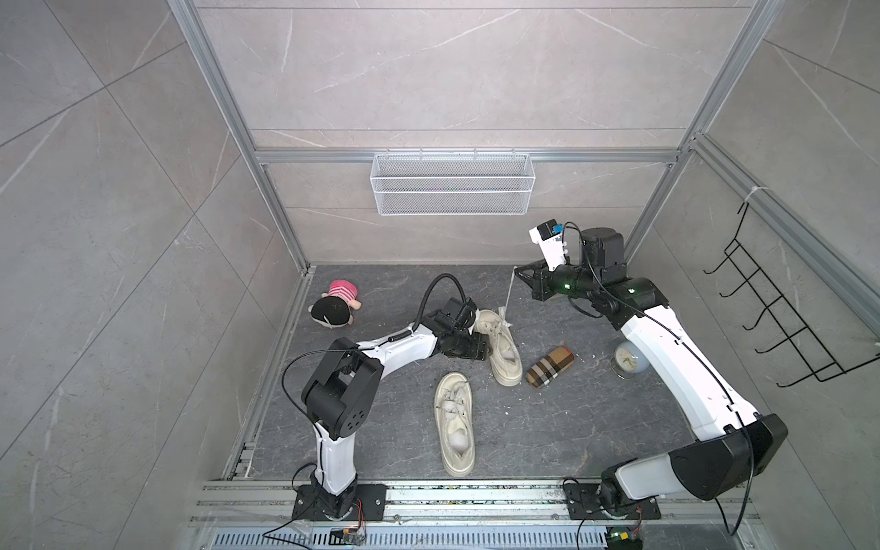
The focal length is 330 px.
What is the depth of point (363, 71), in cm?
78.7
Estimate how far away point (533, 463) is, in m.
0.810
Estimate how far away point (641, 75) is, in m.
0.801
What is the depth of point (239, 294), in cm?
90.9
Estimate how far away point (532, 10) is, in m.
0.703
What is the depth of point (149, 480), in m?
0.636
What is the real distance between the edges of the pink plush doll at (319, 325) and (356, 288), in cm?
16.8
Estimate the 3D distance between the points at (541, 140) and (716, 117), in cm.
43.0
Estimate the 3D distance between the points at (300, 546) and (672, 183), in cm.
132.8
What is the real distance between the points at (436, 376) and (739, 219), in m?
0.826
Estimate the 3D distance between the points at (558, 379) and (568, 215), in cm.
53.7
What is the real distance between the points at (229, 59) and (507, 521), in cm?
121.8
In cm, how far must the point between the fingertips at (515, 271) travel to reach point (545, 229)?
13.7
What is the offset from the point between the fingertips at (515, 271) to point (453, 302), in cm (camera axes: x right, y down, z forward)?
-13.5, 6.9, 2.0
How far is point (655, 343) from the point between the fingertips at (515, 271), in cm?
32.0
